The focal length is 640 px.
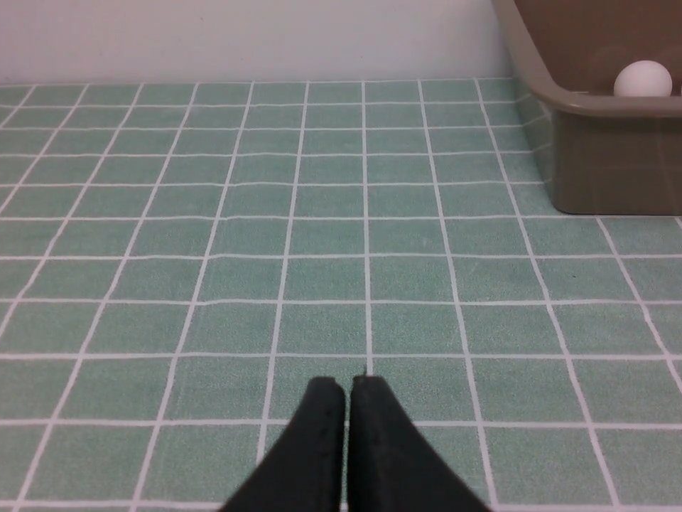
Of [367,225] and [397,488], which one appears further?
[367,225]

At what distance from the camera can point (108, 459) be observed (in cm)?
27.7

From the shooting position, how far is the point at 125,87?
56.4 centimetres

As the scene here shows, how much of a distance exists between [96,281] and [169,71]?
0.273 meters

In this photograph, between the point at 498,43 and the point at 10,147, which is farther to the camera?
the point at 498,43

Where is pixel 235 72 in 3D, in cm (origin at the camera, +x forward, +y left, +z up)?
(57.2, 9.4, 16.3)

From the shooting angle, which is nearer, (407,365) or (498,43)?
(407,365)

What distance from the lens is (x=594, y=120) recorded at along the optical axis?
1.148 feet

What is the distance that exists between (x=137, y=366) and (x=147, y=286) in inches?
2.34

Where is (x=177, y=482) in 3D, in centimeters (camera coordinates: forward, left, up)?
(26.8, 6.9, -9.5)

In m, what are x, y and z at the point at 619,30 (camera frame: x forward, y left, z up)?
(0.521, -0.222, 0.180)

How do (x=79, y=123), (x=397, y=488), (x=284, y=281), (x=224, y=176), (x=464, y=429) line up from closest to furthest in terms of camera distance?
(x=397, y=488) → (x=464, y=429) → (x=284, y=281) → (x=224, y=176) → (x=79, y=123)

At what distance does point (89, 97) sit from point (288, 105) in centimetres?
17.2

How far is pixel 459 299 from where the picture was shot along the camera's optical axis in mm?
354

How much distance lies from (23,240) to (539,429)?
1.044ft

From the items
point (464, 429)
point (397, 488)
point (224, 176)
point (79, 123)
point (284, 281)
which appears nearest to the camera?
point (397, 488)

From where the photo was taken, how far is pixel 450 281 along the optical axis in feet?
1.194

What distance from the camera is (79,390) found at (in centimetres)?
30.6

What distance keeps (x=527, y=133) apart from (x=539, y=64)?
0.105 meters

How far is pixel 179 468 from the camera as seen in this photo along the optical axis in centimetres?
27.3

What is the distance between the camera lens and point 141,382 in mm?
310

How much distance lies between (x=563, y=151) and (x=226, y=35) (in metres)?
0.314

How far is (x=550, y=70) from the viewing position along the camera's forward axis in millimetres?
538
